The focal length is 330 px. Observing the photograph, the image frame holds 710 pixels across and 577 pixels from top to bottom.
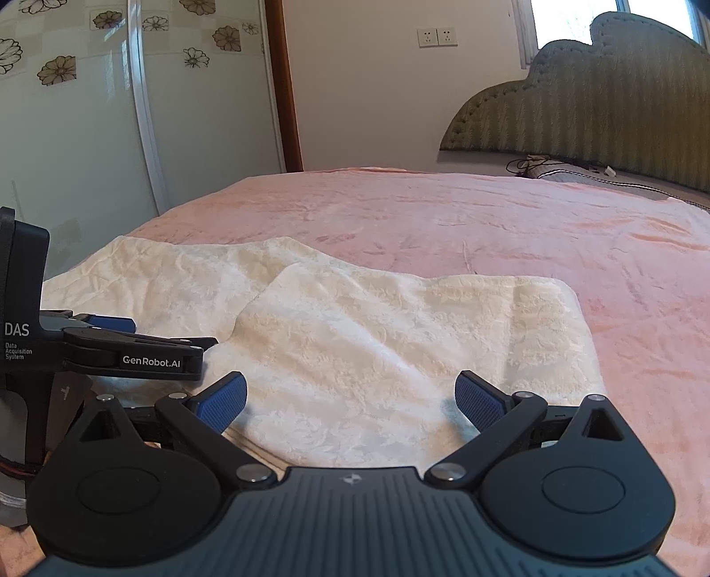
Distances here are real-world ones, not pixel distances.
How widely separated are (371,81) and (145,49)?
1034mm

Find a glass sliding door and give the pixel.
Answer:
(88, 132)

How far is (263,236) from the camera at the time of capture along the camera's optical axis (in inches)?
17.65

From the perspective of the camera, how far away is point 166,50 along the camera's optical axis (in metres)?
0.83

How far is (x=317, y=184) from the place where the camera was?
26.68 inches

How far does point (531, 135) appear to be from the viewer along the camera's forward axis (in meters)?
1.15

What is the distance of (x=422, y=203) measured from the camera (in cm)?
51.5

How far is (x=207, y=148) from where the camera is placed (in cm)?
116.4

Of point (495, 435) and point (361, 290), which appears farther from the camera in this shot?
point (361, 290)

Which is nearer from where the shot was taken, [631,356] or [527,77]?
[631,356]

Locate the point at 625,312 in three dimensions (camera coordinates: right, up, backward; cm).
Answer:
(24.2, -1.3, -21.7)

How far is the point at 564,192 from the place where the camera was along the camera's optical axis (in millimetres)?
547

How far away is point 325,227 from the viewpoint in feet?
1.52

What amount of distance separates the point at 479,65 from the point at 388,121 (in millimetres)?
529

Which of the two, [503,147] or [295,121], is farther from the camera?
[295,121]

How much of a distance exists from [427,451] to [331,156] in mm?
1701

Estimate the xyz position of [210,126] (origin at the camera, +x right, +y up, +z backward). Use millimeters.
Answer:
(-592, 717, -1149)

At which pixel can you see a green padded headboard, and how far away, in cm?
(599,92), 90.3 cm

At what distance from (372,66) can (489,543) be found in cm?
170.9
